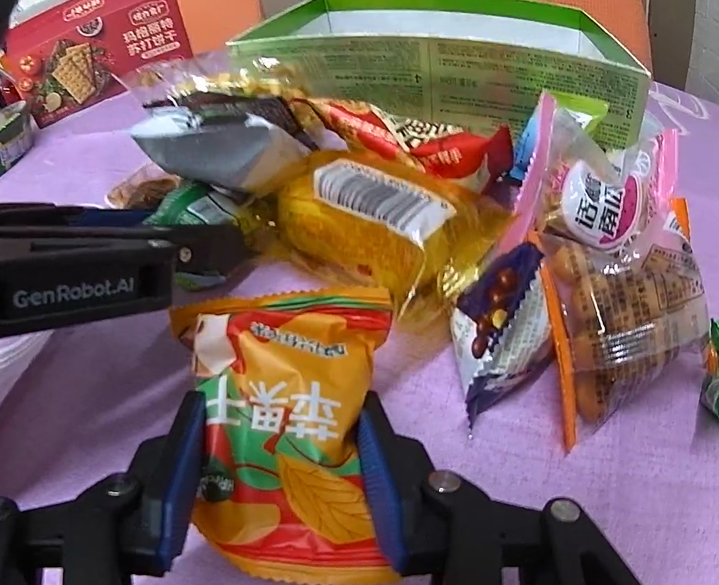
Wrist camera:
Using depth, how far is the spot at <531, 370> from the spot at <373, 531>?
0.076 m.

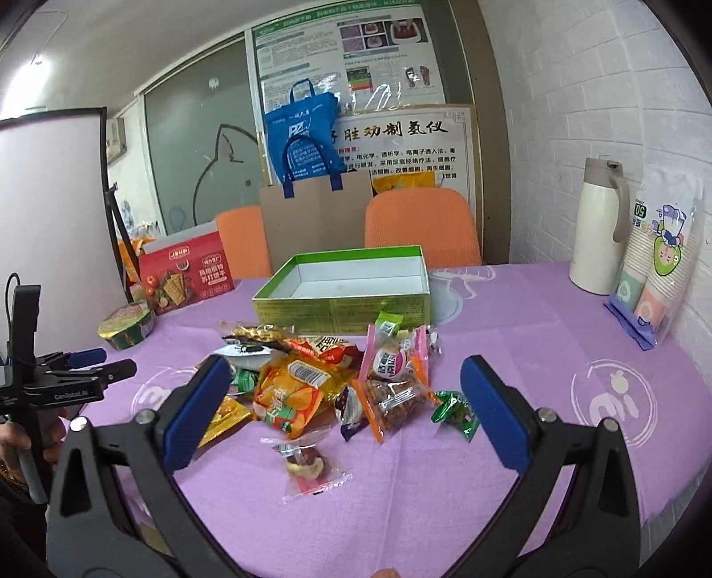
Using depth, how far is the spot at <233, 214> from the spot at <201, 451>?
1.029 m.

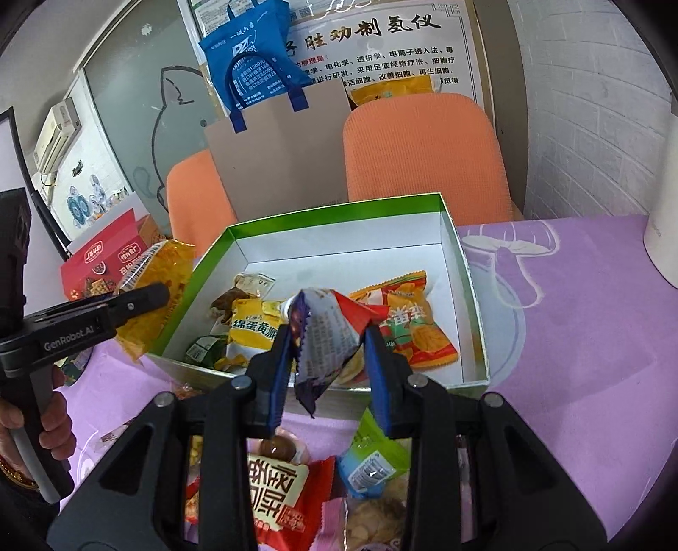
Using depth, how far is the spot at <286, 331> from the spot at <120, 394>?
0.327 m.

